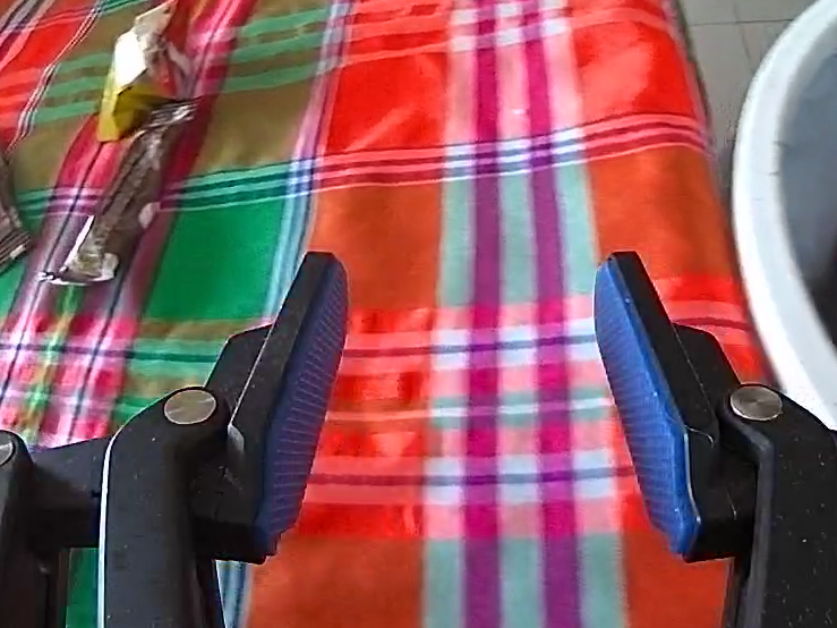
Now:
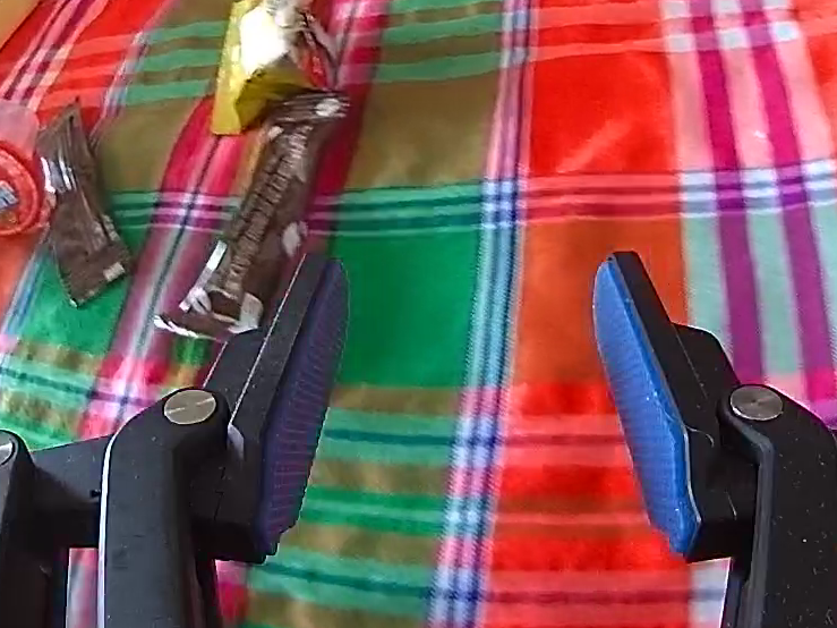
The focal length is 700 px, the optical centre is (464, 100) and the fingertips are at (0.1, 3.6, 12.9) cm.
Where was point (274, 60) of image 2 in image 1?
[137, 76]
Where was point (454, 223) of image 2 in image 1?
[267, 195]
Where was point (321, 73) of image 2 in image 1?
[173, 85]
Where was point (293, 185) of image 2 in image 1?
[150, 173]
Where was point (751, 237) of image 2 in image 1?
[501, 194]
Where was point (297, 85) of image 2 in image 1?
[158, 96]
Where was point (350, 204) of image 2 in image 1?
[193, 186]
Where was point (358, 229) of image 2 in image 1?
[197, 204]
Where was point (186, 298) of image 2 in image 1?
[65, 262]
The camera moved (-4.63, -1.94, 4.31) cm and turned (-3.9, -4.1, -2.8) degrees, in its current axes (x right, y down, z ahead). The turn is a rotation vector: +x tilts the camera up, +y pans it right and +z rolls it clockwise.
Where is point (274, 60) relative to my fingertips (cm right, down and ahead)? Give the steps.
Match in image 1: (137, 76)
Lens distortion: too large to triangulate
Depth ~ 20.5 cm
Right of the camera = (x - centre x) * depth / focal length = (274 - 464) * 20.5 / 700 = -5.6 cm
Down from the camera = (y - centre y) * depth / focal length = (60 - 100) * 20.5 / 700 = -1.2 cm
Offset = (right, down, depth) - fingertips = (-5.6, -1.2, 20.5) - (0.1, 3.6, 12.9) = (-5.7, -4.8, 7.6) cm
Between the fingers? no
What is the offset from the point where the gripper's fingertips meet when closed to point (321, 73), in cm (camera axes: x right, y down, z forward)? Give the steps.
Match in image 1: (173, 85)
Lens distortion: too large to triangulate
Depth ~ 21.0 cm
Right of the camera = (x - centre x) * depth / focal length = (321 - 464) * 21.0 / 700 = -4.3 cm
Down from the camera = (y - centre y) * depth / focal length = (73 - 100) * 21.0 / 700 = -0.8 cm
Offset = (right, down, depth) - fingertips = (-4.3, -0.8, 21.0) - (0.1, 3.6, 12.9) = (-4.4, -4.4, 8.1) cm
Between the fingers? no
